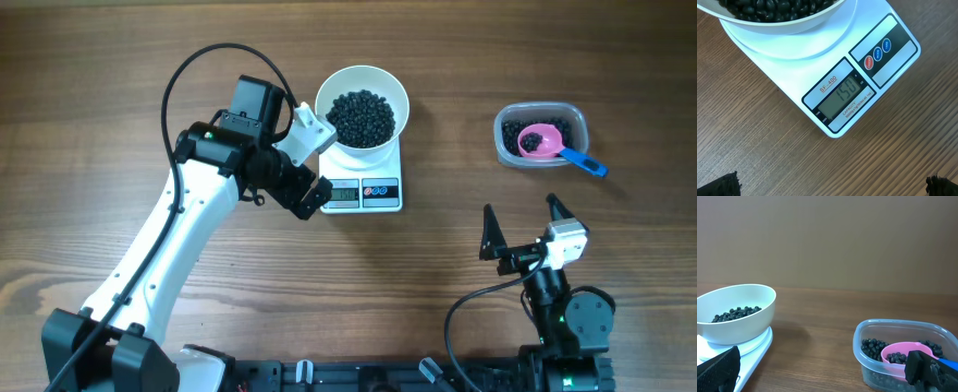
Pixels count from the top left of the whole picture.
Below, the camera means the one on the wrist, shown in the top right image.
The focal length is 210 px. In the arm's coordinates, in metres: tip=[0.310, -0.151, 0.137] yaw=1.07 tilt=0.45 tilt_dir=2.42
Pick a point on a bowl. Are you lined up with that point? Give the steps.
Bowl: pixel (788, 25)
Spot straight below the gripper: (825, 139)
Offset right in the image ≈ -0.030 m
Offset up in the image ≈ 0.092 m
Image right, in the arm's axes = (cos(yaw), sin(yaw)) = (cos(1.07), sin(1.07)) = (0.480, 0.877)
Image up, in the arm's axes = (-sin(yaw), cos(yaw)) = (-0.877, 0.480)
Move = offset right · image right + offset up · image up = -0.030 · (0.480, 0.877) + 0.092 · (-0.877, 0.480) = (-0.095, 0.018) m
Goal = tip + move = (0.310, -0.151) + (-0.095, 0.018) = (0.215, -0.133) m
Distance to move = √((-0.095)² + 0.018²) = 0.097 m
Lined up (within 0.02 m)? 0.097 ≥ 0.02, so no
